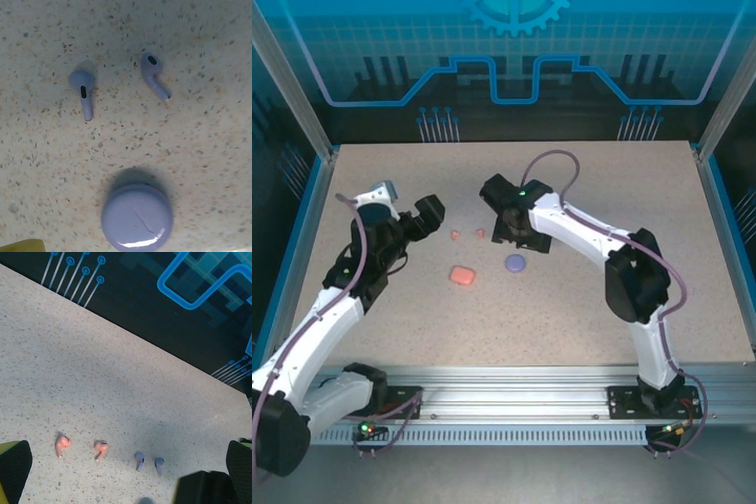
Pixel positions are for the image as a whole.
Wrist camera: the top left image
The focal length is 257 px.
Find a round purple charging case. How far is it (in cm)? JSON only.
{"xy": [137, 218], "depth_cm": 16.6}
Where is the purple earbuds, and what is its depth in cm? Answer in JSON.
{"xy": [83, 89], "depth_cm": 16.2}
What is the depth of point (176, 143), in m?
0.18
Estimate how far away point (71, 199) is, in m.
0.19
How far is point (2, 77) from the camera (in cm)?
17.7
